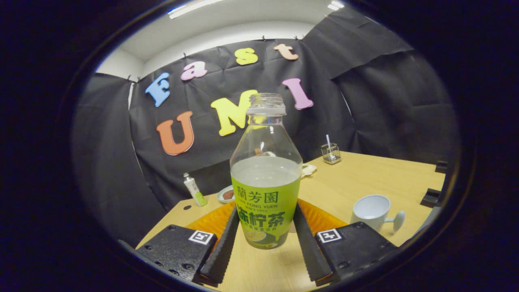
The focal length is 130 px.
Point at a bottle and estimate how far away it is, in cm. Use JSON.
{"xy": [265, 162], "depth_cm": 9.1}
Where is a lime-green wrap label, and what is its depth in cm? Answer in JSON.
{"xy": [265, 204], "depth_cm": 9.0}
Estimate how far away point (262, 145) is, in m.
0.094
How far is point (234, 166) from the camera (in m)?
0.098
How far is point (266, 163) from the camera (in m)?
0.091
